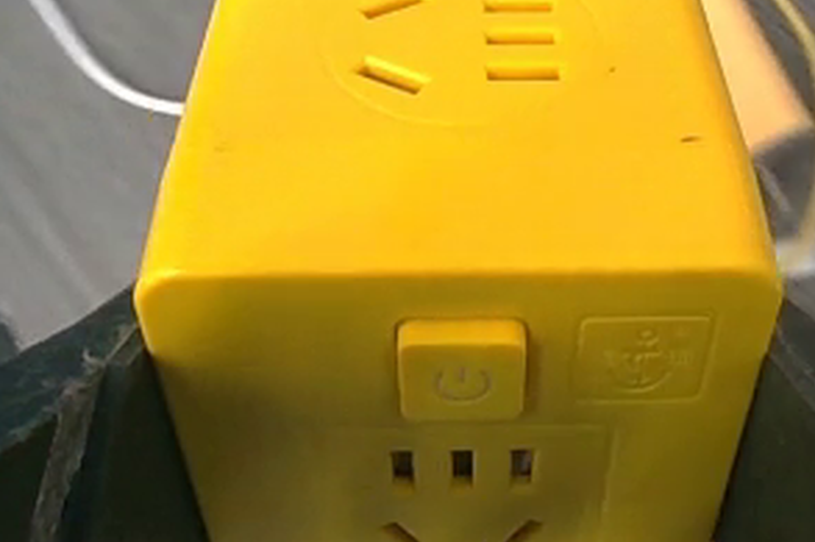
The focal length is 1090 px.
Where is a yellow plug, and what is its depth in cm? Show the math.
Location: (460, 296)
Edge pixels: (143, 261), (774, 261)
Size in pixels = 774 - 143 = 631 px
Real size ≈ 5.6 cm
Depth = focal length * real size / size in pixels = 1090 * 5.6 / 631 = 9.7 cm
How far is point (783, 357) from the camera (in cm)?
10.3
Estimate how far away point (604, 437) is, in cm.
10.8
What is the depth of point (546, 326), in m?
0.098
